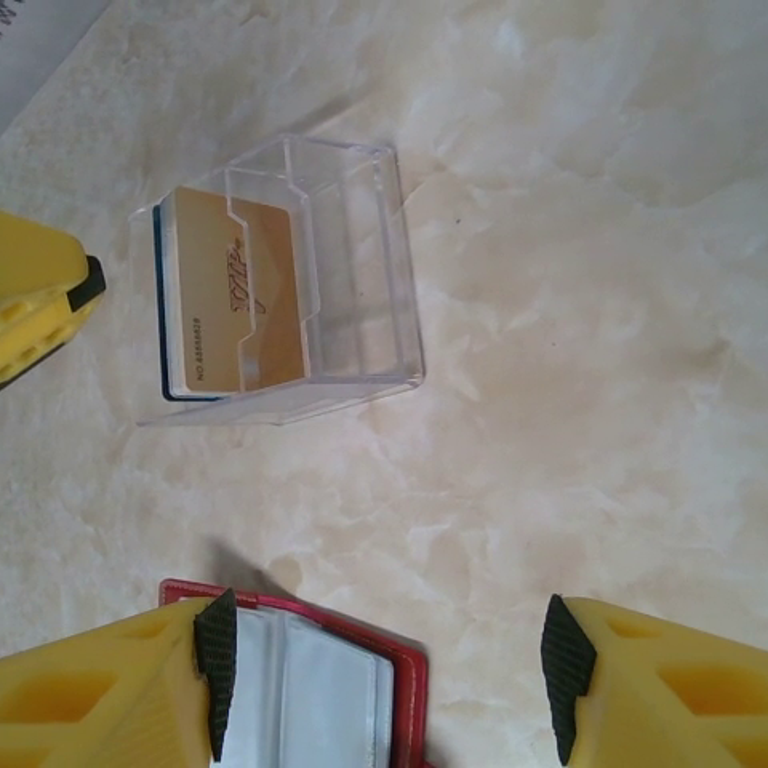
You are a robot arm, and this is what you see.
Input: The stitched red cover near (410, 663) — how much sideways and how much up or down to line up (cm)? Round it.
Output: Right by 1 centimeter / down by 13 centimeters.
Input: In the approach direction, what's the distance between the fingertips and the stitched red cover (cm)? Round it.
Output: 10 centimeters.
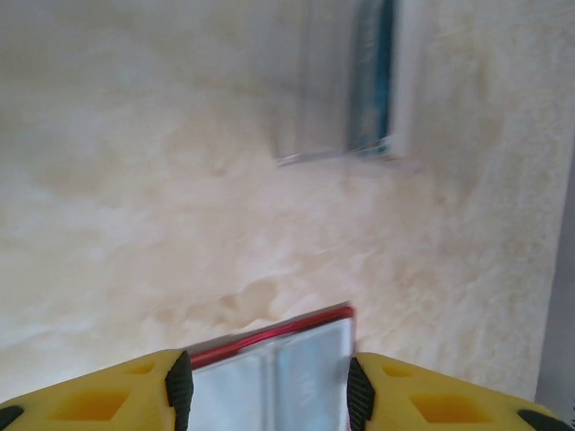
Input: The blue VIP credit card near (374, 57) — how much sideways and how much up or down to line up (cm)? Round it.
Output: Right by 5 centimeters / up by 7 centimeters.
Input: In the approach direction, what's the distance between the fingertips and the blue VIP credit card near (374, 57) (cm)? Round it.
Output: 13 centimeters.
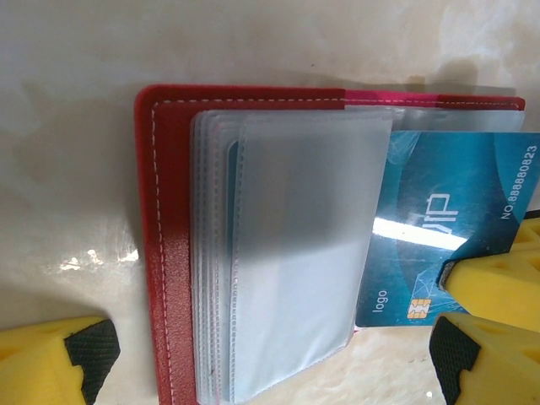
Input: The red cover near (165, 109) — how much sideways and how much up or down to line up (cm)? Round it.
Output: Left by 2 centimeters / up by 6 centimeters.
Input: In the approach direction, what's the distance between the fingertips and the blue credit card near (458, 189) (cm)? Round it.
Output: 3 centimeters.
